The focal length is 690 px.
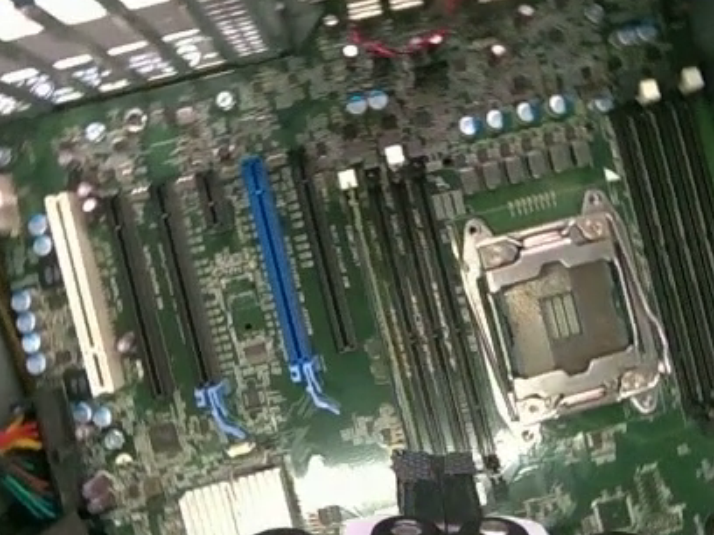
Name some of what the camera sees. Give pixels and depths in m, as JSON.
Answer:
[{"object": "CPU socket", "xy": [562, 317], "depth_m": 0.304}]

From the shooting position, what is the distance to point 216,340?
30.9 centimetres

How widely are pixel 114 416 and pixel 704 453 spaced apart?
263 mm

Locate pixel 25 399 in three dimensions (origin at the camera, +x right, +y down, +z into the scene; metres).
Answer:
(-0.133, 0.053, 0.289)

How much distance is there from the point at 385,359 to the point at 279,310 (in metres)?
0.052

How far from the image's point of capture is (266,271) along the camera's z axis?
306mm

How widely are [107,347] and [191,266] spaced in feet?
0.157

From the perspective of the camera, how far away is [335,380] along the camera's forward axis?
1.013ft

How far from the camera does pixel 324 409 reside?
1.013ft

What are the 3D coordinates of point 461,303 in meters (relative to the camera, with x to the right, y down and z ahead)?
(0.046, 0.016, 0.305)

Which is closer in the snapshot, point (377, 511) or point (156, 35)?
point (156, 35)

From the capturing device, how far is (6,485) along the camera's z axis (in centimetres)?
27.1

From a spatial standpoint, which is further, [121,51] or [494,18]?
[494,18]

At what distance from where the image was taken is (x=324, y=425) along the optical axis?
12.18 inches

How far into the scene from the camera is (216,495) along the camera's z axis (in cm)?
30.5

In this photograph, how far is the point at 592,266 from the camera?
0.301 metres

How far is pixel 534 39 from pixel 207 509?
0.823ft
